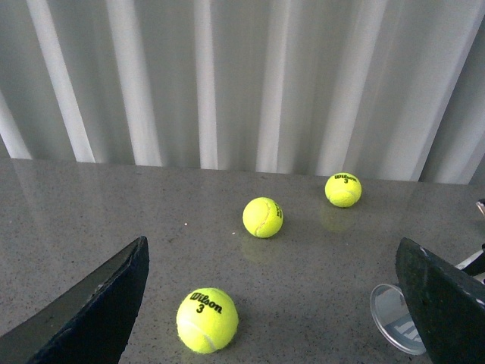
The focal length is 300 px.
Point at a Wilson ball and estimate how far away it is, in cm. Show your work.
Location: (261, 214)
Opposite edges: (242, 217), (283, 217)
Apparent size = 283 - 242 = 41 px
Real size ≈ 6.6 cm
Distance = focal length × real size / apparent size = 300 × 6.6 / 41 = 48.3 cm
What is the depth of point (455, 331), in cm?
7.6
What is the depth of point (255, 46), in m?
0.582
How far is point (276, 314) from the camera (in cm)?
38.7
